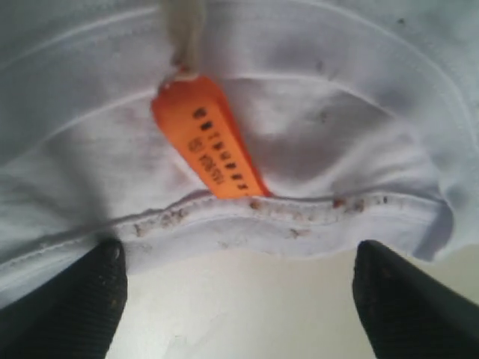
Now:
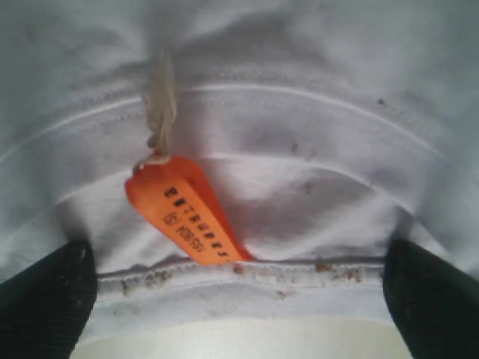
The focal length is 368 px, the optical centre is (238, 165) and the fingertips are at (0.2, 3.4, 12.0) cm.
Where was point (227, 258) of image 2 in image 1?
[246, 191]
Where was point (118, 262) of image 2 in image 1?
[130, 206]
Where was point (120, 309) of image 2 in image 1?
[130, 249]
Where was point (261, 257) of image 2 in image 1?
[279, 194]
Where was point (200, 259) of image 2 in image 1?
[219, 192]
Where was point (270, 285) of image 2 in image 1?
[285, 222]
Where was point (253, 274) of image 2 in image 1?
[269, 211]
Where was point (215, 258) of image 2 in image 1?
[234, 191]
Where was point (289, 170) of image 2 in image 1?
[305, 99]
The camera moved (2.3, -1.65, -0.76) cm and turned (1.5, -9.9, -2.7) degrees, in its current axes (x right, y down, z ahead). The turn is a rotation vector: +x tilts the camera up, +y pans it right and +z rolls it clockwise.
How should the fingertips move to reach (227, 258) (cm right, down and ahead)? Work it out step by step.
In image 1: (246, 191)
Lens distortion: small
Corrected for the turn = (246, 191) rotated by (-1.5, 9.9, 2.7) degrees = (309, 203)
Parallax in x = 309 − 227 = 82 px
Pixels from centre = 309 − 238 = 71 px
Depth = (focal length × move right − pixels from centre × move ahead) / parallax = (368 × 2.3 − 71 × (-0.76)) / 82 = (846.4 − (-53.96)) / 82 = 900.36 / 82 = 11.0 cm
Right of the camera = (x − centre x) × depth / focal length = (227 − 238) × 11.0 / 368 = -0.3 cm
Down from the camera = (y − centre y) × depth / focal length = (258 − 165) × 11.0 / 368 = 2.8 cm
Offset = (right, down, depth) − fingertips = (-0.3, 2.8, 11.0) − (0.2, 3.4, 12.0) = (-0.5, -0.6, -1.0) cm
Would closing now pinch that exact spot? yes
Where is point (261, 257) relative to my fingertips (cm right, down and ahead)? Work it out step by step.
In image 1: (279, 194)
Lens distortion: small
Corrected for the turn = (279, 194) rotated by (-1.5, 9.9, 2.7) degrees = (344, 208)
Parallax in x = 344 − 261 = 83 px
Pixels from centre = 344 − 238 = 106 px
Depth = (focal length × move right − pixels from centre × move ahead) / parallax = (368 × 2.3 − 106 × (-0.76)) / 83 = (846.4 − (-80.56)) / 83 = 926.96 / 83 = 11.2 cm
Right of the camera = (x − centre x) × depth / focal length = (261 − 238) × 11.2 / 368 = 0.7 cm
Down from the camera = (y − centre y) × depth / focal length = (257 − 165) × 11.2 / 368 = 2.8 cm
Offset = (right, down, depth) − fingertips = (0.7, 2.8, 11.2) − (0.2, 3.4, 12.0) = (0.5, -0.6, -0.8) cm
Would closing now pinch that exact spot? yes
